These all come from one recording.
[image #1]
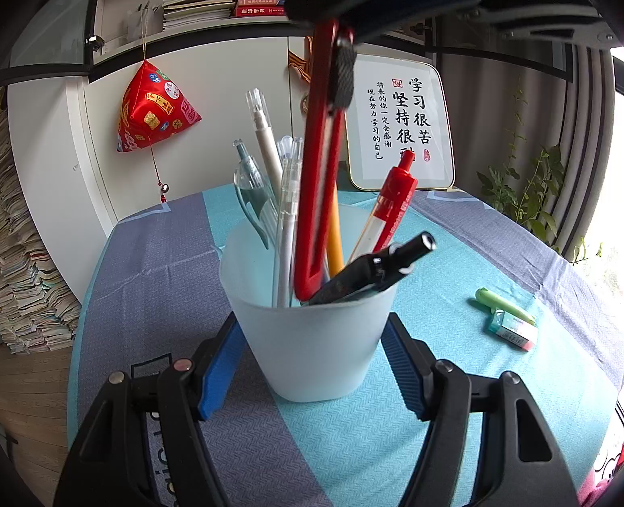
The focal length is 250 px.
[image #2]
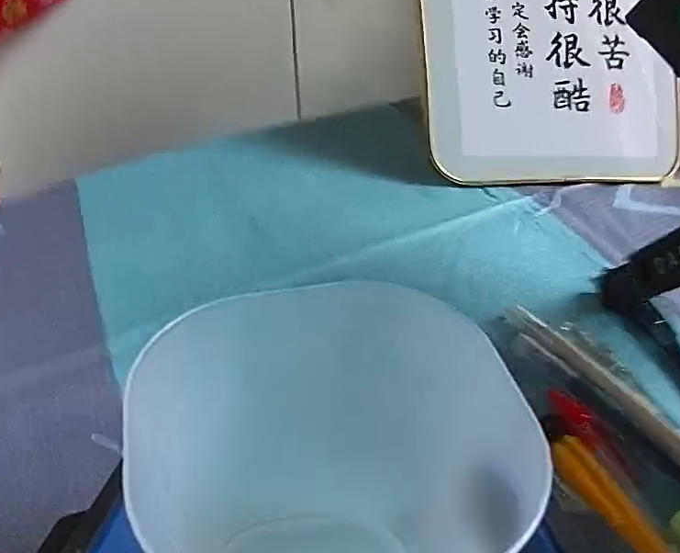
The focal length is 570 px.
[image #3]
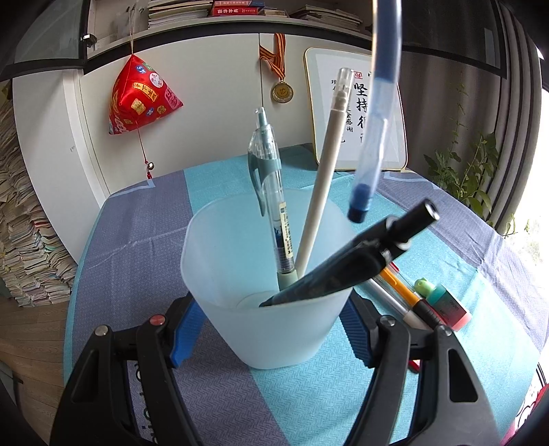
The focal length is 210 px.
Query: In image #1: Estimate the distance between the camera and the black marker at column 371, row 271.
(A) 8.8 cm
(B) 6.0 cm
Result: B
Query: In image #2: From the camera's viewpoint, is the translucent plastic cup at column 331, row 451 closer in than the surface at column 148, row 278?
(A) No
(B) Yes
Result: B
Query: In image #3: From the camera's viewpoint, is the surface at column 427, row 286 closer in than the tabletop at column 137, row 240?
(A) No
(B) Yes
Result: B
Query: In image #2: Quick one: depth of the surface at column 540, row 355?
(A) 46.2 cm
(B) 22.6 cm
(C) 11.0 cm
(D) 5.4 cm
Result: B
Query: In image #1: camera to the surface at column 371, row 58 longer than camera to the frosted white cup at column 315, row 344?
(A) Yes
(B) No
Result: A
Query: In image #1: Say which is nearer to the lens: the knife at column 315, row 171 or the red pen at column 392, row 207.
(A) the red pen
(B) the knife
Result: B
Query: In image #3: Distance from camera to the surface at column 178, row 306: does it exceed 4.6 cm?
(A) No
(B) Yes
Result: B
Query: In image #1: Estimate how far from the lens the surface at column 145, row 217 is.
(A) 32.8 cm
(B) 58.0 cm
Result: A
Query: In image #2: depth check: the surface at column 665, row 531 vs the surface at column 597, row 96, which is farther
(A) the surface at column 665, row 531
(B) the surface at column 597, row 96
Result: B
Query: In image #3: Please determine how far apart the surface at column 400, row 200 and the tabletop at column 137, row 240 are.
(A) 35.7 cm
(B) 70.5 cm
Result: A
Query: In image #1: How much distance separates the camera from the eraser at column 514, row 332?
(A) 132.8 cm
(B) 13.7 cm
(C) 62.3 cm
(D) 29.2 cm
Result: B
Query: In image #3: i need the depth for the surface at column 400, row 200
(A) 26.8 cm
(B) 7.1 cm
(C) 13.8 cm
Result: A
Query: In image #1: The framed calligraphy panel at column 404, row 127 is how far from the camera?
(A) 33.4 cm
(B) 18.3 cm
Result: A
